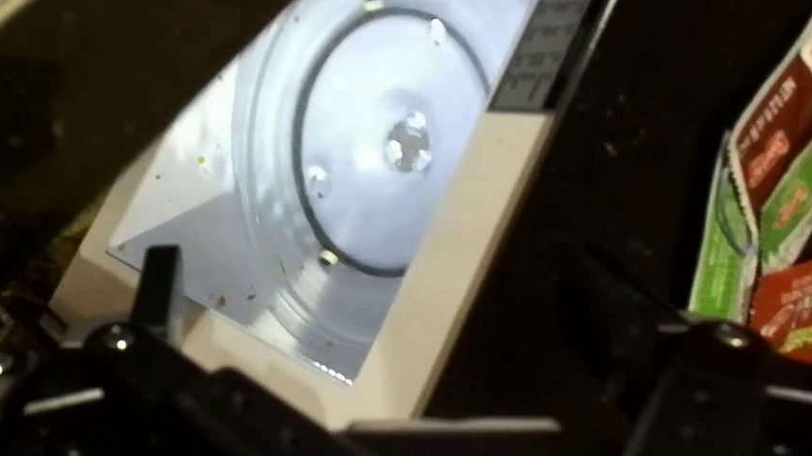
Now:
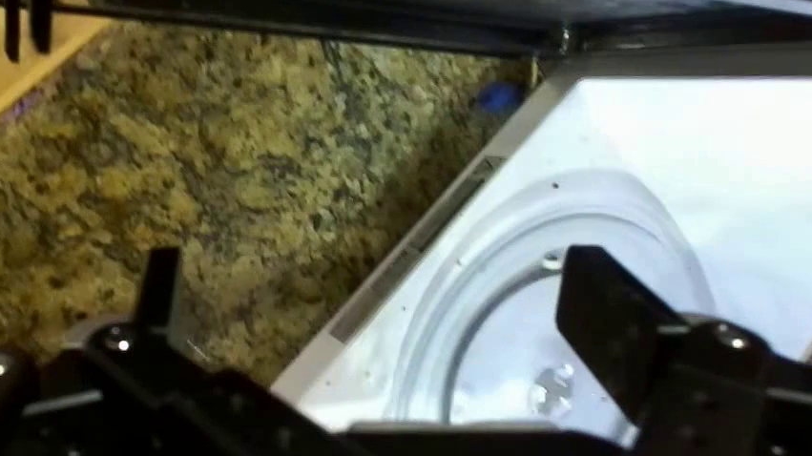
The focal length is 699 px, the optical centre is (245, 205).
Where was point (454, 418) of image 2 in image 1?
[316, 197]
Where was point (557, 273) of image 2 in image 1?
[381, 14]
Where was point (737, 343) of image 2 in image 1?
on the gripper
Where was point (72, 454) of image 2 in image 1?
on the gripper
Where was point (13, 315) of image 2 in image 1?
out of view
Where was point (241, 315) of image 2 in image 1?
hidden
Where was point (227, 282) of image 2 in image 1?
hidden
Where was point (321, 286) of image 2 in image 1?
hidden
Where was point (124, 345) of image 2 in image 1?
on the gripper
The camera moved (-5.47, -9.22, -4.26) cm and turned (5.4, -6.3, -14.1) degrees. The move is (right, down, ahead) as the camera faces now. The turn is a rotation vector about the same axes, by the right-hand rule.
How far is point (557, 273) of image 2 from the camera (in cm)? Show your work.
Same point in image 1: (381, 14)
Lens distortion: small
Corrected for the turn = (381, 14) rotated by (-5.4, 6.3, 14.1) degrees = (494, 126)
Shift in y = 126 - 273 = -147 px
Pixels from centre = 126 - 205 = -79 px
Depth = (focal length · move down - pixels from centre · move ahead) / shift = (699 · (-9.22) - (-79) · (-4.26)) / (-147) = (-6444.78 - 336.54) / (-147) = -6781.32 / (-147) = 46.1 cm
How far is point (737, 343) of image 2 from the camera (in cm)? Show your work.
Same point in image 1: it moves with the camera, so can't triangulate
Estimated depth ≈ 11.5 cm
